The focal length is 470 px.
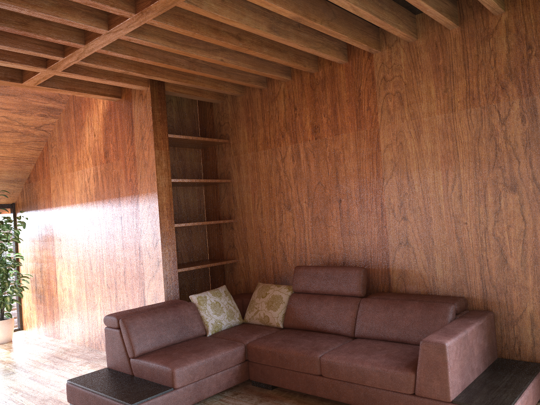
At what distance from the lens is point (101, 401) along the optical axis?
9.12 ft

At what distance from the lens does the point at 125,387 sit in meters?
2.88

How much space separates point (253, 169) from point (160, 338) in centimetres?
171

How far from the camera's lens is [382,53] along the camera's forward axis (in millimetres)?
3372

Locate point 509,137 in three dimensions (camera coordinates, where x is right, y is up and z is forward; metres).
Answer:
(1.41, 0.41, 2.84)

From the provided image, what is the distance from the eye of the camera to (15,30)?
2.57m

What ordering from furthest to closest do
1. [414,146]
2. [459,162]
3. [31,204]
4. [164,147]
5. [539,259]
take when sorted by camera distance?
[31,204] → [164,147] → [414,146] → [459,162] → [539,259]

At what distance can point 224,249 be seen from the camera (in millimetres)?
4537

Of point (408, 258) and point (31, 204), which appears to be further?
point (31, 204)

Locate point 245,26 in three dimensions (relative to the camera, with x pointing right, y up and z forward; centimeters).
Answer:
(-19, 105, 275)

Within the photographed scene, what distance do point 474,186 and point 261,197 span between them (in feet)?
6.09

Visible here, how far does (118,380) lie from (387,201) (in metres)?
2.19

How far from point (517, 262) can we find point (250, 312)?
1980 millimetres

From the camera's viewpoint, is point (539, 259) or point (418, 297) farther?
point (418, 297)

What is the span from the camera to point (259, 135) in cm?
419

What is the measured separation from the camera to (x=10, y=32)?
2807mm

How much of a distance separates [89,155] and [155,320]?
2016 mm

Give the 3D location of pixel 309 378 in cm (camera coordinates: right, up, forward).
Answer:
(20, -108, 290)

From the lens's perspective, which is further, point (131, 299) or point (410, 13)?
point (131, 299)

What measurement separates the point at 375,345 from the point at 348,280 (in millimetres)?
562

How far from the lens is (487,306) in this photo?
2.96m

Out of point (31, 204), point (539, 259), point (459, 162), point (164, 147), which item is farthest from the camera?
point (31, 204)

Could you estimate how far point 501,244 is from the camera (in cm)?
289
